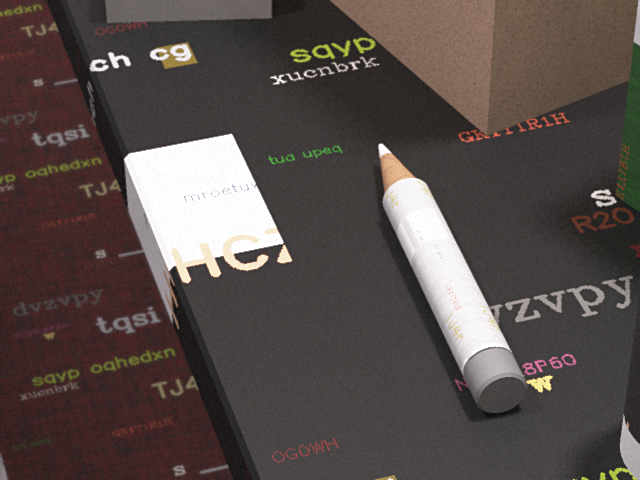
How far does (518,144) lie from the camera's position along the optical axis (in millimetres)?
770

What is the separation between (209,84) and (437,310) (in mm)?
173

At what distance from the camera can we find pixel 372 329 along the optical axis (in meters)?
0.688

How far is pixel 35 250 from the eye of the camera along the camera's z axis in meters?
1.782

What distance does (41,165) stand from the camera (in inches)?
73.93

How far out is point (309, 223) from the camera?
0.733m

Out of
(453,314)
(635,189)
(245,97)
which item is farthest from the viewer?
(245,97)

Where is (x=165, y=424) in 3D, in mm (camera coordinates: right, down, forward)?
(-125, 150, 1612)

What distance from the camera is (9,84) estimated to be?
1.980 metres

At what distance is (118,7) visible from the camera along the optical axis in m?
0.832

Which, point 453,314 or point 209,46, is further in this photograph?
point 209,46

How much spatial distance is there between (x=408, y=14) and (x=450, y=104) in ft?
0.131

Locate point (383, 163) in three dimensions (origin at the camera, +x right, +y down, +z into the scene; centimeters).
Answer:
(2.4, -2.9, 74.2)

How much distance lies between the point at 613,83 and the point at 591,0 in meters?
0.048

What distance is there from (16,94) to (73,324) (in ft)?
1.151

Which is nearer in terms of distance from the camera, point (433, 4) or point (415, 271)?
point (415, 271)

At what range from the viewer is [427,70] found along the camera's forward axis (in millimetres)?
797

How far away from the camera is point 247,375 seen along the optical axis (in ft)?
2.201

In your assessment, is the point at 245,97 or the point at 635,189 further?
the point at 245,97

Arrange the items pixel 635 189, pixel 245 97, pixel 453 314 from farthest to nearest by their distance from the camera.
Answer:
pixel 245 97
pixel 635 189
pixel 453 314

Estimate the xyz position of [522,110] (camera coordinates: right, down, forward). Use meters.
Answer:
(0.079, -0.051, 0.777)

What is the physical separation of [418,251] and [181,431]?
93.2cm

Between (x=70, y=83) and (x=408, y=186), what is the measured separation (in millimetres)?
1298
